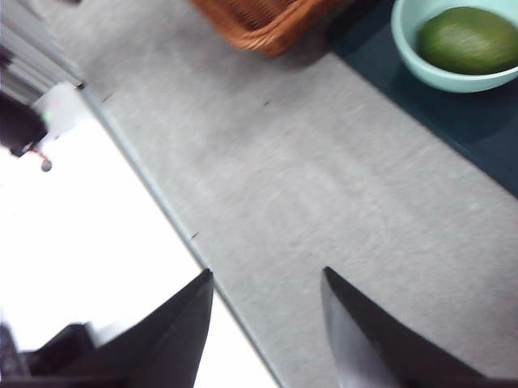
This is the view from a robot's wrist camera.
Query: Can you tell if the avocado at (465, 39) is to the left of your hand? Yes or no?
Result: No.
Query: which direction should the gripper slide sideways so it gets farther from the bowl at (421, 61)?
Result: Left.
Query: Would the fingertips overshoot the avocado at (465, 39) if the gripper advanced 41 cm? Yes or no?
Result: Yes.
